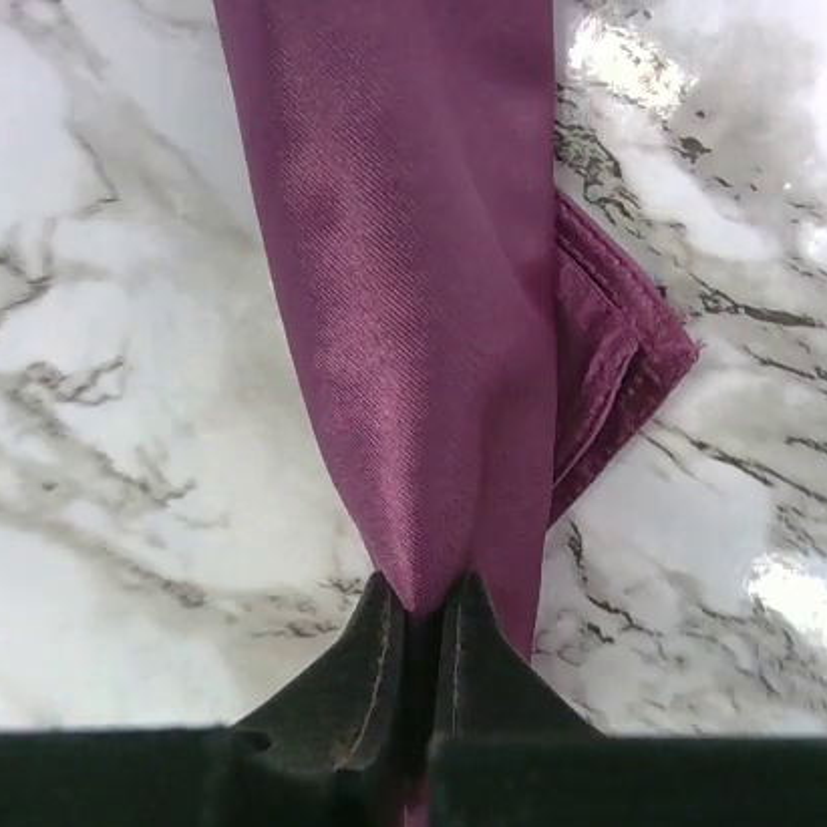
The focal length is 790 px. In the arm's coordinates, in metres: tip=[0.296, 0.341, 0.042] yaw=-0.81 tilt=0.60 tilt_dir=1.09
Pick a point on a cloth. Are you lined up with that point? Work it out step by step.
Cloth: pixel (485, 347)
Going straight down, the gripper lands at: (464, 539)
Gap right in the image ~ 0.013 m
Gap up in the image ~ 0.047 m
Image right, in the arm's axes = (cos(yaw), sin(yaw)) = (cos(-0.81), sin(-0.81)) = (0.689, -0.724)
Image up, in the arm's axes = (-sin(yaw), cos(yaw)) = (0.724, 0.689)
Move = gap right * image right + gap up * image up = 0.013 * (0.689, -0.724) + 0.047 * (0.724, 0.689) = (0.043, 0.023) m
New position = tip + move = (0.296, 0.341) + (0.043, 0.023) = (0.339, 0.364) m
Distance to move = sqrt(0.043**2 + 0.023**2) = 0.049 m
Lined up (within 0.02 m)? 0.049 >= 0.02, so no
